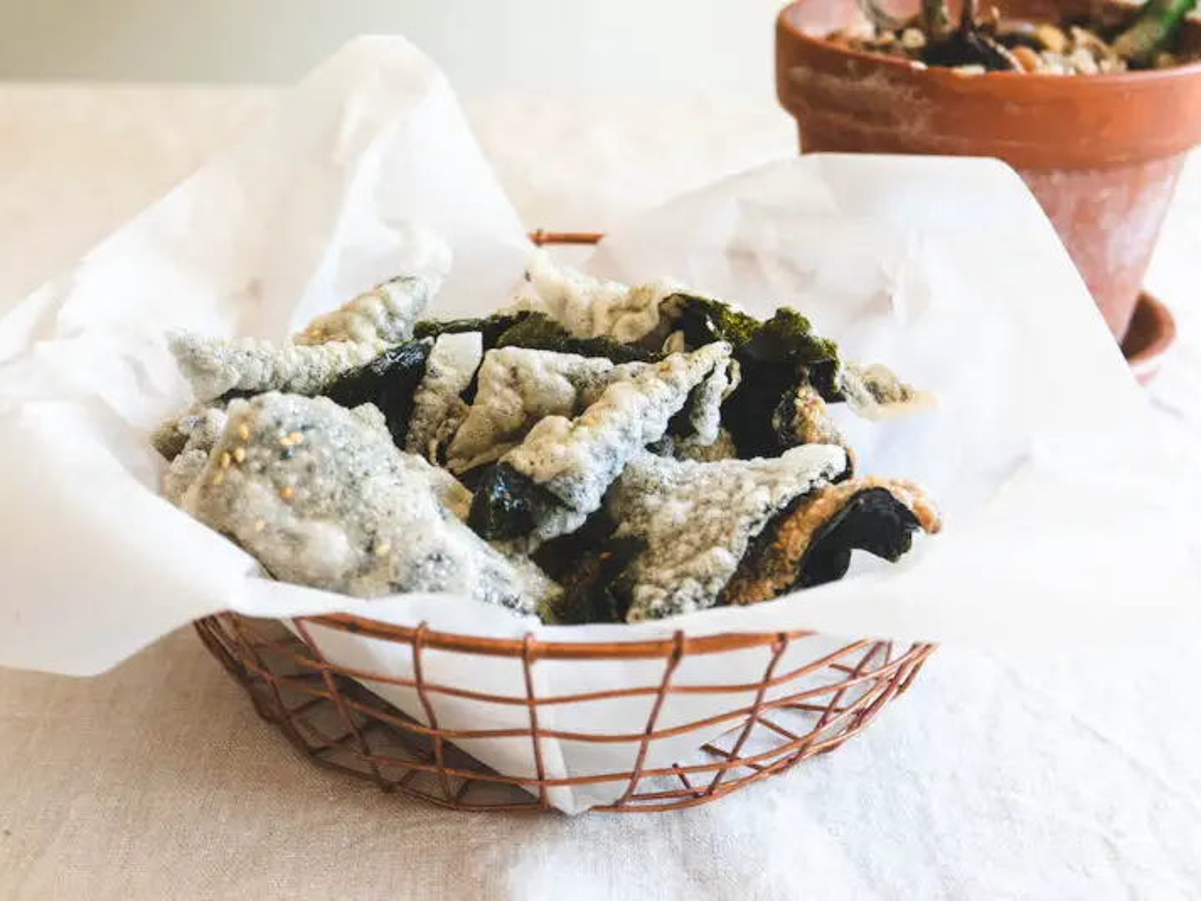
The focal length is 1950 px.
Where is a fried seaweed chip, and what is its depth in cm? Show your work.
Position in the image: (832, 536)
Opposite edges: (720, 597), (925, 495)
Apparent span = sqrt((925 - 720)^2 + (597 - 495)^2) = 229 px
Real span: about 5.7 cm
Depth = focal length * real span / apparent span = 1950 * 5.7 / 229 = 48.5 cm
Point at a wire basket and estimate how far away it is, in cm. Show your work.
Position in the image: (555, 708)
Opposite edges: (211, 652), (878, 713)
Apparent span = sqrt((878 - 211)^2 + (713 - 652)^2) = 670 px
Real span: about 16.6 cm
Depth = focal length * real span / apparent span = 1950 * 16.6 / 670 = 48.3 cm
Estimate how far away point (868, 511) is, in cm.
48.2
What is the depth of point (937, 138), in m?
0.68
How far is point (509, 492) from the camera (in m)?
0.49
